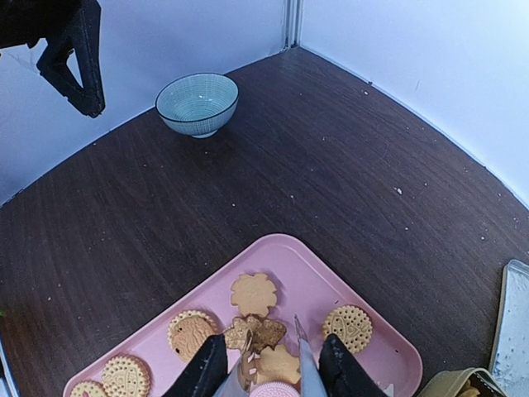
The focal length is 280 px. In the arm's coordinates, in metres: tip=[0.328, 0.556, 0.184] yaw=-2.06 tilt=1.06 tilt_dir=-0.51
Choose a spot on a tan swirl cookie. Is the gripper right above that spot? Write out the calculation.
Tan swirl cookie: pixel (348, 322)
Where the gripper would land: (268, 364)
Offset right in the image ≈ 0.075 m
Offset up in the image ≈ 0.035 m
Image right, in the arm's axes = (cos(yaw), sin(yaw)) = (cos(-2.06), sin(-2.06)) = (-0.470, -0.883)
Image up, in the arm's axes = (-sin(yaw), cos(yaw)) = (0.883, -0.470)
Move = offset right * image right + offset up * image up = 0.075 * (-0.470, -0.883) + 0.035 * (0.883, -0.470) = (-0.004, -0.083) m
Goal = tip + move = (0.328, 0.556) + (-0.004, -0.083) = (0.324, 0.473) m
Length of the move = sqrt((-0.004)^2 + (-0.083)^2) = 0.083 m
Lined up (within 0.02 m)? 0.083 >= 0.02, so no
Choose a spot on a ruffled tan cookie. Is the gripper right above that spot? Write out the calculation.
Ruffled tan cookie: pixel (126, 374)
Where the gripper would land: (268, 364)
Offset right in the image ≈ -0.130 m
Offset up in the image ≈ -0.023 m
Image right, in the arm's axes = (cos(yaw), sin(yaw)) = (cos(-2.06), sin(-2.06)) = (-0.470, -0.883)
Image up, in the arm's axes = (-sin(yaw), cos(yaw)) = (0.883, -0.470)
Move = offset right * image right + offset up * image up = -0.130 * (-0.470, -0.883) + (-0.023) * (0.883, -0.470) = (0.041, 0.126) m
Goal = tip + move = (0.328, 0.556) + (0.041, 0.126) = (0.369, 0.682) m
Length of the move = sqrt(0.041^2 + 0.126^2) = 0.133 m
Lined up (within 0.02 m)? 0.133 >= 0.02, so no
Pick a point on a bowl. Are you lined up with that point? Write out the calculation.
Bowl: pixel (197, 103)
Where the gripper would land: (268, 364)
Offset right in the image ≈ -0.100 m
Offset up in the image ≈ 0.324 m
Image right, in the arm's axes = (cos(yaw), sin(yaw)) = (cos(-2.06), sin(-2.06)) = (-0.470, -0.883)
Image up, in the arm's axes = (-sin(yaw), cos(yaw)) = (0.883, -0.470)
Move = offset right * image right + offset up * image up = -0.100 * (-0.470, -0.883) + 0.324 * (0.883, -0.470) = (0.333, -0.064) m
Goal = tip + move = (0.328, 0.556) + (0.333, -0.064) = (0.661, 0.492) m
Length of the move = sqrt(0.333^2 + (-0.064)^2) = 0.339 m
Lined up (within 0.02 m)? 0.339 >= 0.02, so no
